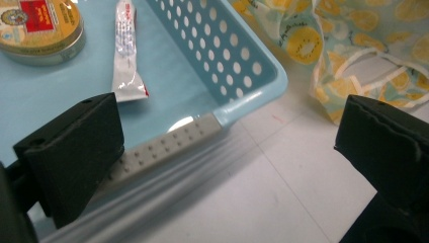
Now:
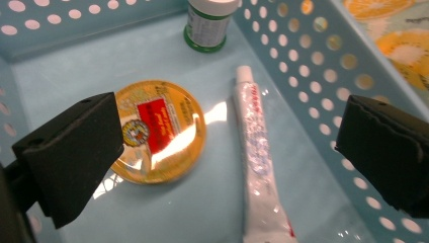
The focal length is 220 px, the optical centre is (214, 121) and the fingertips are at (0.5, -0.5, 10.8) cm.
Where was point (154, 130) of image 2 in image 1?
[33, 17]
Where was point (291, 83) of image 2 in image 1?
[162, 7]
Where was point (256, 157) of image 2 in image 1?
[122, 45]
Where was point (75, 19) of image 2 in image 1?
out of view
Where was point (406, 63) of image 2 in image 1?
out of view
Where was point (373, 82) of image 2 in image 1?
out of view
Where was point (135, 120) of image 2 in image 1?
[16, 10]
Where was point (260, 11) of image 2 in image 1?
out of view
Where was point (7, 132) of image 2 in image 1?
out of view
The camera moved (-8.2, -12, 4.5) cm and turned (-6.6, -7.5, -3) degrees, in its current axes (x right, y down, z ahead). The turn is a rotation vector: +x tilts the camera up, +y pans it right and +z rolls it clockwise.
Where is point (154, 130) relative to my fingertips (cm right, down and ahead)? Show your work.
In image 1: (33, 17)
Lens distortion: small
Without the rotation = (33, 17) rotated by (6.6, 7.5, 3) degrees = (73, -13)
Parallax in y = -13 − 130 = -143 px
Pixels from centre = -13 − 121 = -134 px
Depth = (focal length × move down − pixels from centre × move ahead) / parallax = (220 × (-12) − (-134) × 4.5) / (-143) = (-2640 − (-603)) / (-143) = -2037 / (-143) = 14.2 cm
Right of the camera = (x − centre x) × depth / focal length = (154 − 214) × 14.2 / 220 = -3.9 cm
Down from the camera = (y − centre y) × depth / focal length = (130 − 121) × 14.2 / 220 = 0.6 cm
From the fingertips = (right, down, depth) − fingertips = (-3.9, 0.6, 14.2) − (0.5, -0.5, 10.8) = (-4.4, 1.1, 3.4) cm
Between the fingers? no
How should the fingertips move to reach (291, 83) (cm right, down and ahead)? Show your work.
In image 1: (162, 7)
Lens distortion: small
Without the rotation = (162, 7) rotated by (6.6, 7.5, 3) degrees = (196, -26)
Parallax in y = -26 − 83 = -109 px
Pixels from centre = -26 − 121 = -147 px
Depth = (focal length × move down − pixels from centre × move ahead) / parallax = (220 × (-12) − (-147) × 4.5) / (-109) = (-2640 − (-661.5)) / (-109) = -1978.5 / (-109) = 18.2 cm
Right of the camera = (x − centre x) × depth / focal length = (291 − 214) × 18.2 / 220 = 6.4 cm
Down from the camera = (y − centre y) × depth / focal length = (83 − 121) × 18.2 / 220 = -3.1 cm
From the fingertips = (right, down, depth) − fingertips = (6.4, -3.1, 18.2) − (0.5, -0.5, 10.8) = (5.9, -2.6, 7.4) cm
Between the fingers? no
